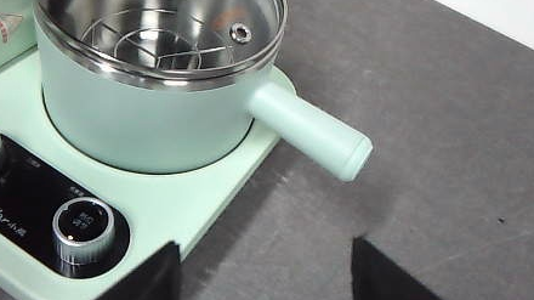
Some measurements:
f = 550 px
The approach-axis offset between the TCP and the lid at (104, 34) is 27.4 cm.
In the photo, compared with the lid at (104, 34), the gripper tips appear lower.
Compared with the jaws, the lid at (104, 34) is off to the left.
